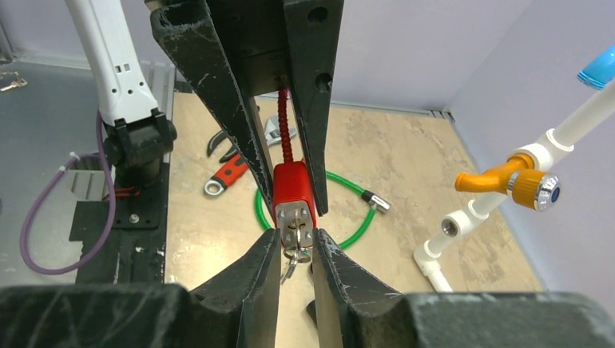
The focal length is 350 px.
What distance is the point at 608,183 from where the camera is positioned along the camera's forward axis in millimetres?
623

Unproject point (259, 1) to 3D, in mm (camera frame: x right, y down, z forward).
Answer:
(-18, -64, 128)

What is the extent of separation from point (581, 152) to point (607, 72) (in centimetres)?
52.3

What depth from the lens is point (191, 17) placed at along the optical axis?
116 millimetres

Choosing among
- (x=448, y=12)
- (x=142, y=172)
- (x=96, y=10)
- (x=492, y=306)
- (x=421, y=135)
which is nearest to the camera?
(x=492, y=306)

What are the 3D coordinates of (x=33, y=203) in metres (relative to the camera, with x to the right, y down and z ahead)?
(-0.392, 0.043, 0.484)

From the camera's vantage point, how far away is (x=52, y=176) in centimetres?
52.0

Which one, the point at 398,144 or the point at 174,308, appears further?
the point at 398,144

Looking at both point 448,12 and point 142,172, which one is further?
point 448,12

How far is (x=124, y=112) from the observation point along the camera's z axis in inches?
16.99

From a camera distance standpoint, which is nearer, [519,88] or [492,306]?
[492,306]

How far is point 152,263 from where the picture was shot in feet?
1.617

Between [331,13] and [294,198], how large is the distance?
0.254 feet

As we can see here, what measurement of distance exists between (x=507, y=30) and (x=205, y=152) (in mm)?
749

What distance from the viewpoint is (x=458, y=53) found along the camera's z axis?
855mm

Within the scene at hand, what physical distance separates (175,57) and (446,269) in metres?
0.645

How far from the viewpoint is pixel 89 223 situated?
1.624 feet

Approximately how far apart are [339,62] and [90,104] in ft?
1.734

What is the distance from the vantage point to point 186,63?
5.14 inches

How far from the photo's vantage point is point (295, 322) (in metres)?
0.507

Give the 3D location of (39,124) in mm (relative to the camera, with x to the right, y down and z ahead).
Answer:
(-448, -83, 566)

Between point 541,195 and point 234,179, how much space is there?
1.478ft

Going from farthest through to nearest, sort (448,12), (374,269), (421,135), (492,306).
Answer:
1. (421,135)
2. (448,12)
3. (374,269)
4. (492,306)
